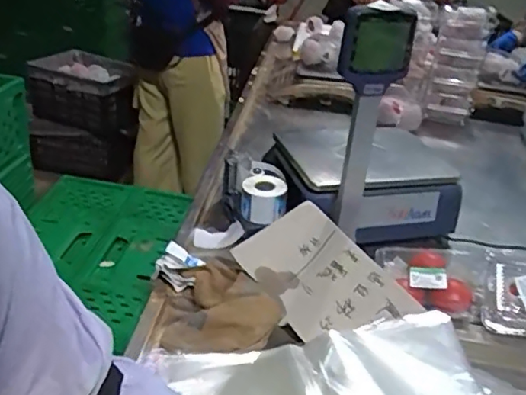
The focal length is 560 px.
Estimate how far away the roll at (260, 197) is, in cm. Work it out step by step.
Opposite edges: (263, 174), (263, 225)
True size ≈ 10.4 cm
Size in pixels = 225 − 174 = 51 px
Distance = focal length × true size / size in pixels = 560 × 10.4 / 51 = 114.2 cm
